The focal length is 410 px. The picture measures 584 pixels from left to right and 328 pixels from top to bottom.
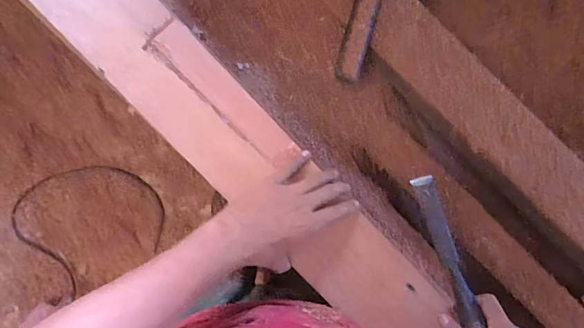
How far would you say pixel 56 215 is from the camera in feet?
4.592

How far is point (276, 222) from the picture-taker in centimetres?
44.5

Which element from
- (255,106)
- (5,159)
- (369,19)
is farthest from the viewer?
(5,159)

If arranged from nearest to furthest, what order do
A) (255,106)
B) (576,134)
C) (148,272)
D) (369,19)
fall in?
1. (148,272)
2. (255,106)
3. (369,19)
4. (576,134)

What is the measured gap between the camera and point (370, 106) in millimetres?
720

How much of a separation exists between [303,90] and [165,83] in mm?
263

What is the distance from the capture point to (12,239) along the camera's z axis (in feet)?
4.570

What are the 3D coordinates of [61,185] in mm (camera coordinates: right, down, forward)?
(-734, 68, 1419)

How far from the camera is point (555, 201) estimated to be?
658 mm

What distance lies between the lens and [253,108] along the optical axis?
0.523m

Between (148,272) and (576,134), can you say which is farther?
(576,134)

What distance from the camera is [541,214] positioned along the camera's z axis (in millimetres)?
661

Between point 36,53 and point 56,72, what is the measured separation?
0.084m

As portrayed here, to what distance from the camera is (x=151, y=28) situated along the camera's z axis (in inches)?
20.50

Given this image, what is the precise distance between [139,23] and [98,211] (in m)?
1.048

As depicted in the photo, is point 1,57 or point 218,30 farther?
point 1,57

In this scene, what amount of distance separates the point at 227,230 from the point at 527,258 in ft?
1.927

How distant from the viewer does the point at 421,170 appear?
0.729 meters

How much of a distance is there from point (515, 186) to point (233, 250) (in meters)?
0.505

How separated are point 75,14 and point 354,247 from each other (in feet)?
1.476

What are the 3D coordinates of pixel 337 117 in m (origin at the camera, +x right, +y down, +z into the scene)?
(0.084, -0.084, 0.725)

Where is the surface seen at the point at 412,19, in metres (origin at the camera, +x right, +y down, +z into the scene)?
(0.202, -0.239, 0.658)
